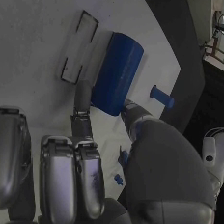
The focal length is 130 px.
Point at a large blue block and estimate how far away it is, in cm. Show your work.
Position in the image: (117, 72)
Endpoints: (100, 68), (133, 80)
Size in the image = sqrt((133 - 100)**2 + (80 - 68)**2) = 35 px
True size ~ 3.4 cm
Depth = focal length * true size / size in the image = 130 * 3.4 / 35 = 12.6 cm
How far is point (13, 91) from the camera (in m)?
0.100
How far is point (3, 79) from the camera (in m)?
0.090
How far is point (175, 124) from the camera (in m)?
0.437
